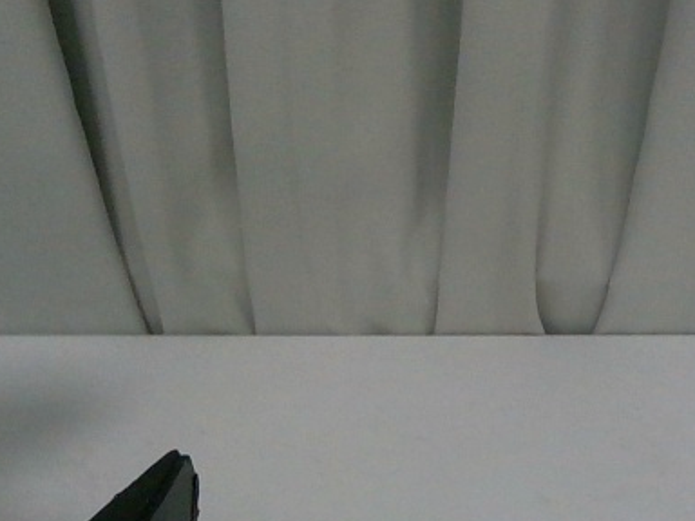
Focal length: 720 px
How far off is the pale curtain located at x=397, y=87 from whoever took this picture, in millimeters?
Close to 464 millimeters.

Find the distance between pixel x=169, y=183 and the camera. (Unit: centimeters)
Roughly 51.5 centimeters.

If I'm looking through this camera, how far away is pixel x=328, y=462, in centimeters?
46.7 centimeters, roughly.

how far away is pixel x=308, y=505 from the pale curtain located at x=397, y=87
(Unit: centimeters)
Close to 26.7 centimeters.

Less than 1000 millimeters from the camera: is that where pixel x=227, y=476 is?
Yes.

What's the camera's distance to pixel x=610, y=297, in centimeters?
53.9 centimeters from the camera.

